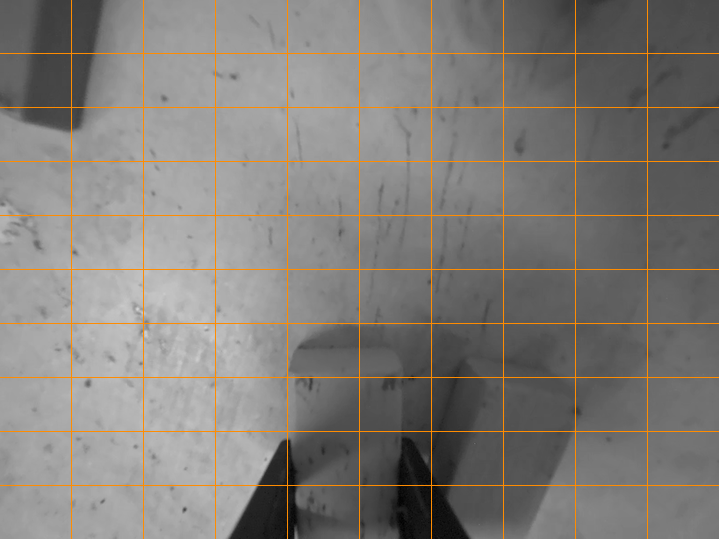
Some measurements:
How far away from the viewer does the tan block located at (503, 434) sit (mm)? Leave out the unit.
82

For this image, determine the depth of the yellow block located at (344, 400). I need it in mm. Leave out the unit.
74

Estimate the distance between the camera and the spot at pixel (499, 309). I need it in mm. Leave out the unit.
89

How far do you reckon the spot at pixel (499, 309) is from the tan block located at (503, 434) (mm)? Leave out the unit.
31

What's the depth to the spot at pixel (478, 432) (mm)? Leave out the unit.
82

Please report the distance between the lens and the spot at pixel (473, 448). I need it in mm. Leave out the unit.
83

